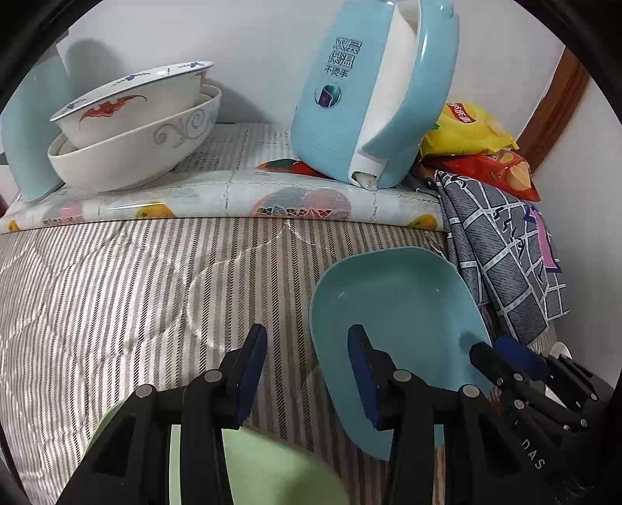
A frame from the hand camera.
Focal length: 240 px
distance from camera to the surface at (420, 107)?
(1) 7.6 in
(2) 4.3 in
(2) 4.3 in

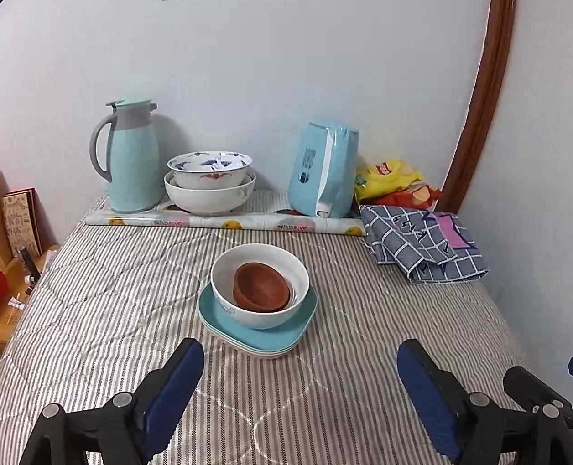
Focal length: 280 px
distance from camera to the surface at (530, 188)?
(1) 6.3 in
(2) 10.9 in
(3) 32.4 in
(4) 18.8 in
(4) 18.8 in

